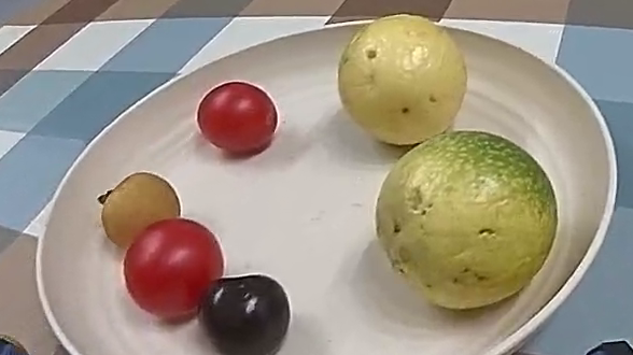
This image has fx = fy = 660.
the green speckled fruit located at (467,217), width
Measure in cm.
Approximately 4.9 cm.
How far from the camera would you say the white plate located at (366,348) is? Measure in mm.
The camera is 195 mm from the white plate located at (366,348).
